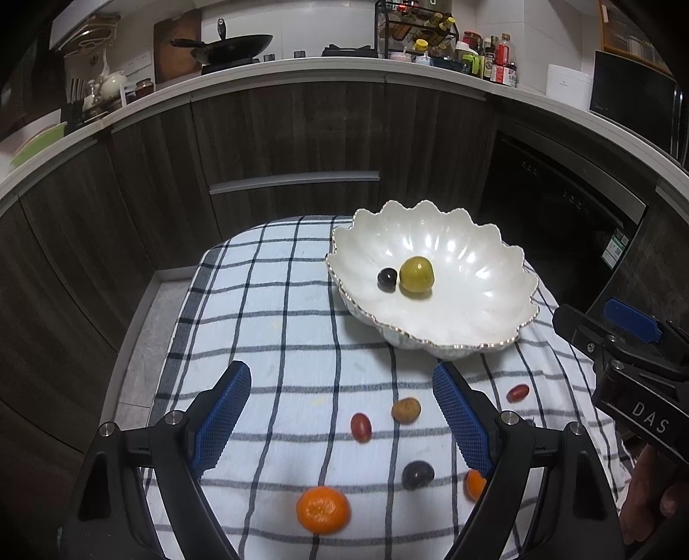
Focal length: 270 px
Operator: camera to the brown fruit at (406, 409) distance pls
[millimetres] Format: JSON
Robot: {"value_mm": 227}
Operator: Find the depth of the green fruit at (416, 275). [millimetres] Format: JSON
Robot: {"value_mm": 322}
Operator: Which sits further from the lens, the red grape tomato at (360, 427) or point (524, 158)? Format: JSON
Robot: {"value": "point (524, 158)"}
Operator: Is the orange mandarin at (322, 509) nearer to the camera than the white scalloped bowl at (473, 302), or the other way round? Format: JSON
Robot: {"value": "orange mandarin"}
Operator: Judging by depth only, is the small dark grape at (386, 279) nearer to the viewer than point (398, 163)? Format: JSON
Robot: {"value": true}
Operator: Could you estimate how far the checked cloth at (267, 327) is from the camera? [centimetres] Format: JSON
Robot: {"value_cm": 31.7}
